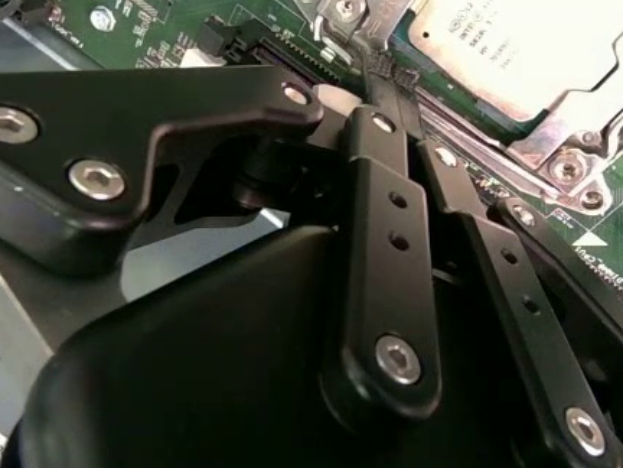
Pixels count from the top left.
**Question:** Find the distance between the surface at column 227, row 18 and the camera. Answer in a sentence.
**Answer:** The distance from the camera to the surface at column 227, row 18 is 16.3 centimeters.

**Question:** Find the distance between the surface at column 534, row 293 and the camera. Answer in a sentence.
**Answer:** The distance from the camera to the surface at column 534, row 293 is 9.6 centimeters.

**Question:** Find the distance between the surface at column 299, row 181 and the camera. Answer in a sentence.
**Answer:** The distance from the camera to the surface at column 299, row 181 is 11.8 centimeters.

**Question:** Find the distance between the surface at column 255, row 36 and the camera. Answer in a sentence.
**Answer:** The distance from the camera to the surface at column 255, row 36 is 15.4 centimeters.

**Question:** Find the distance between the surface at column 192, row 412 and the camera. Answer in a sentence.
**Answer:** The distance from the camera to the surface at column 192, row 412 is 6.1 centimeters.

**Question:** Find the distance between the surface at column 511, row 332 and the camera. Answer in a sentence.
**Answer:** The distance from the camera to the surface at column 511, row 332 is 8.5 centimeters.

